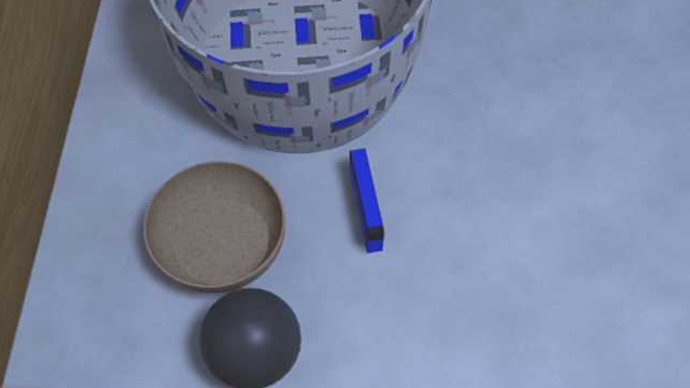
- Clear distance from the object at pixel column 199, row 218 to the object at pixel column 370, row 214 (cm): 5.4 cm
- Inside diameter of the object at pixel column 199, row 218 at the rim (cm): 9.6 cm
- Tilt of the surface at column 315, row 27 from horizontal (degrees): 0°
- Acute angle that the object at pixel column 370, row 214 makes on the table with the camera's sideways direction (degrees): 79°
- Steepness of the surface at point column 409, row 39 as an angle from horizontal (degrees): 89°
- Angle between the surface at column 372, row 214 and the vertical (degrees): 90°
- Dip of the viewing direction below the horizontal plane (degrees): 62°
